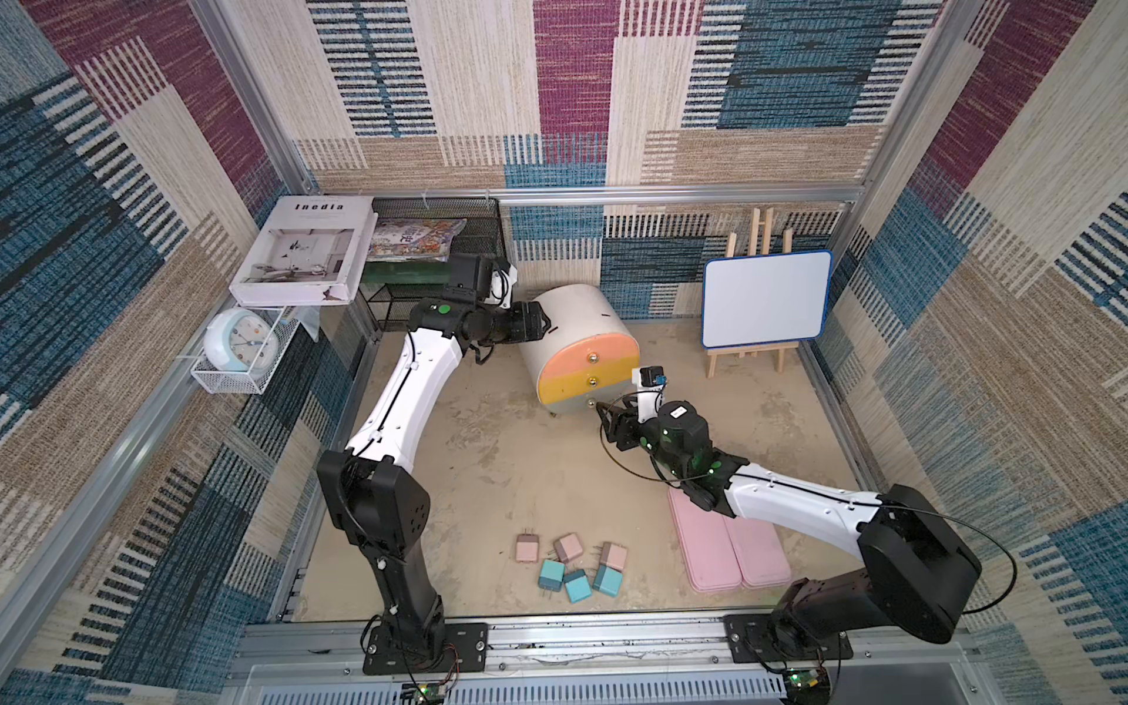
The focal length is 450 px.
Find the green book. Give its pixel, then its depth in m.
(393, 272), 0.973 m
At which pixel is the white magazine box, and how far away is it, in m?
(318, 247), 0.772 m
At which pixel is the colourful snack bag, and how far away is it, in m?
(393, 239), 0.857 m
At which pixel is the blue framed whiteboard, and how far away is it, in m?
(747, 299), 1.030 m
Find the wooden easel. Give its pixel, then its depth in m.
(714, 354), 1.078 m
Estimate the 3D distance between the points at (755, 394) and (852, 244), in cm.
41.1
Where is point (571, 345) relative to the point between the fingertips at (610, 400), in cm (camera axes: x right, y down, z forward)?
-7.3, -10.6, 1.7
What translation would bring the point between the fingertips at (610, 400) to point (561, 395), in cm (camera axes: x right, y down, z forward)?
-9.3, -0.3, 10.3
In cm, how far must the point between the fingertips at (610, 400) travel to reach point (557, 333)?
17.2
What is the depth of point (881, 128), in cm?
87.8
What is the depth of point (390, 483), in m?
0.458
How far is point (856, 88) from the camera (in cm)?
82.0
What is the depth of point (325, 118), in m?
0.839
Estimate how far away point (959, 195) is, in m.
0.747
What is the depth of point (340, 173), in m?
0.925
